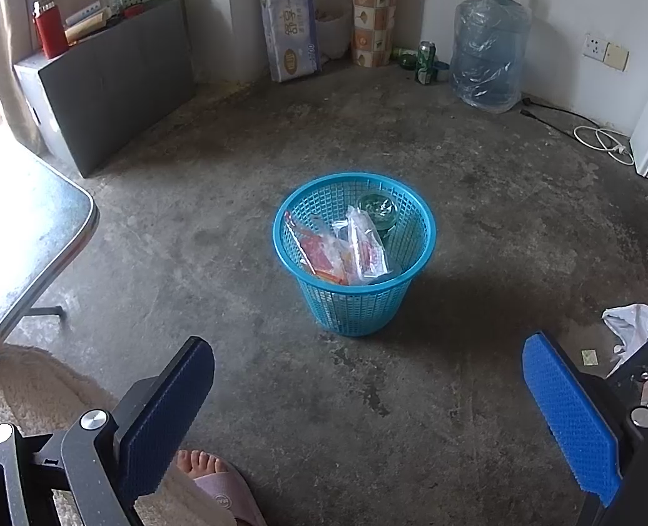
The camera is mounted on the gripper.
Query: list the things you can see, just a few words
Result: basket, plastic wrappers, table, large water bottle, green can, wall outlets, cables, gray box, slipper, gripper jaws
Query: Can you measure the blue basket at 353,307 to the spot at pixel 464,304? Round it. Spell it out.
Result: Eleven inches.
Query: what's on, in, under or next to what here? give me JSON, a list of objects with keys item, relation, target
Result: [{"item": "plastic wrappers", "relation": "in", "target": "blue basket"}, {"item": "blue basket", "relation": "on", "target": "floor"}, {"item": "green can", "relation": "next to", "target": "large water bottle"}, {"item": "red cylindrical object", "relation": "on", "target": "gray box"}]
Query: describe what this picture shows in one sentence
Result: A gripper with two blue-padded jaws faces a blue mesh basket holding plastic wrappers on a worn concrete floor, with a table edge at left, a person's slippered foot below, and household items along the wall.
Query: Say the depth of the blue basket at 353,307. Round it. Spell it out.
Result: Twenty-four inches.
